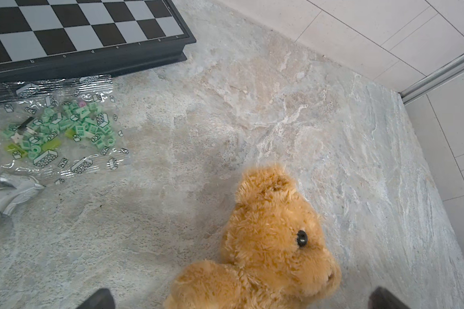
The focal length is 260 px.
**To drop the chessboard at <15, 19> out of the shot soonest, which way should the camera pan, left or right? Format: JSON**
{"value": "right"}

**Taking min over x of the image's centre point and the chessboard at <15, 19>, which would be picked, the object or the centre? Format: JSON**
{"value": "the object"}

